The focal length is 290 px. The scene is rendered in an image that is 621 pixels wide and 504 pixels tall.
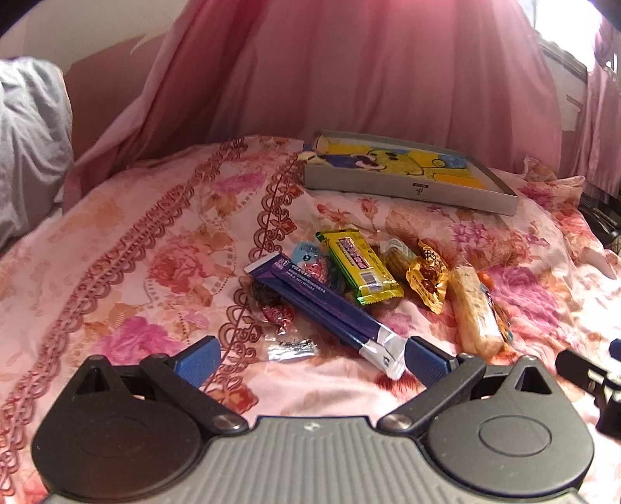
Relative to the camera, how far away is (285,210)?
360 mm

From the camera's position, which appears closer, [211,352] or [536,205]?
[211,352]

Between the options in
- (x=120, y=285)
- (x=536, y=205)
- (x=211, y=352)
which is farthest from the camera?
(x=536, y=205)

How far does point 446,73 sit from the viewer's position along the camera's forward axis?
1.742 feet

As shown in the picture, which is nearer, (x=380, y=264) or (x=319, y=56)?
(x=380, y=264)

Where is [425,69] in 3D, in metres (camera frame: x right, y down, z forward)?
(0.274, -0.488, 0.535)

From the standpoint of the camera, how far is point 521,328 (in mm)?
278

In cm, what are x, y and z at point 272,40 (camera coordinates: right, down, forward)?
(-8.6, -48.7, 46.3)

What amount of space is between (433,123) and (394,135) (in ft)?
0.362

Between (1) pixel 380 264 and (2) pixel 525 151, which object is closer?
(1) pixel 380 264

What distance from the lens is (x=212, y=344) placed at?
0.407 feet

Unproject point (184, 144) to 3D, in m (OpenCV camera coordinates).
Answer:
(-0.316, -0.308, 0.610)

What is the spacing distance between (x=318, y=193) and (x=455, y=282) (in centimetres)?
21.6

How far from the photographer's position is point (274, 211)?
0.360m

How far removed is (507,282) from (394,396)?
280 millimetres

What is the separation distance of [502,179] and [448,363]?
0.584 m

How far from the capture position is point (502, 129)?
1.802 ft

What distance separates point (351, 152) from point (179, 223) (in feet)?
1.187

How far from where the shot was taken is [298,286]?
0.271 m

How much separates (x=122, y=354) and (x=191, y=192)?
29.2 cm

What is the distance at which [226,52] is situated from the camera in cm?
49.4

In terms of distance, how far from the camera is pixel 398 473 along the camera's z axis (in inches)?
1.70

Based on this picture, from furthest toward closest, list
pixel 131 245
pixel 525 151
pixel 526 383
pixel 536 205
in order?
pixel 525 151 → pixel 536 205 → pixel 131 245 → pixel 526 383
